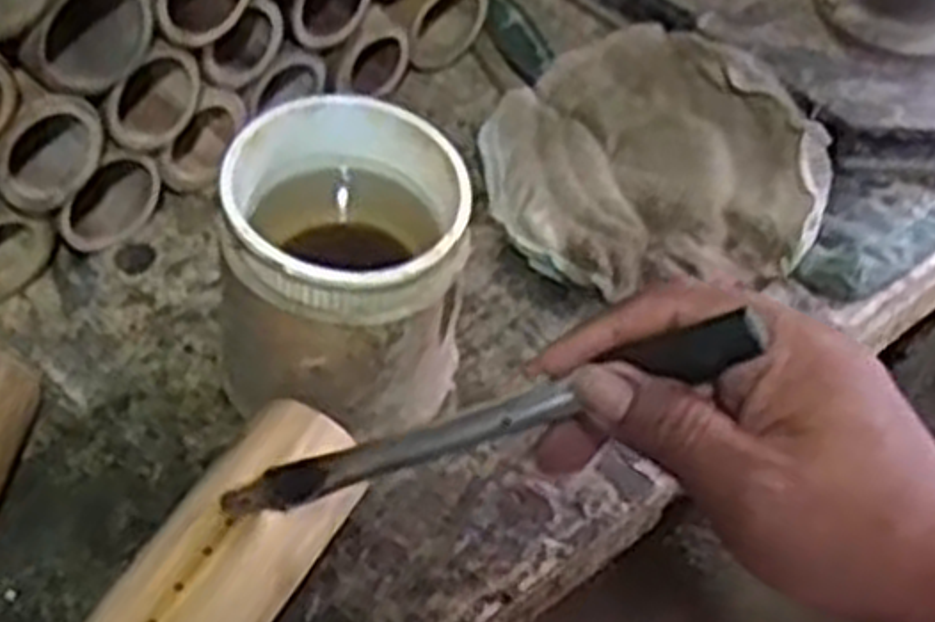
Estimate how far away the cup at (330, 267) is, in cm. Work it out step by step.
Opposite edges: (354, 97), (354, 439)
True size ≈ 14.3 cm
Size in the image = 439 − 97 = 342 px
Focal length ≈ 1310 px
Distance = focal length × true size ÷ size in the image = 1310 × 14.3 ÷ 342 = 54.8 cm
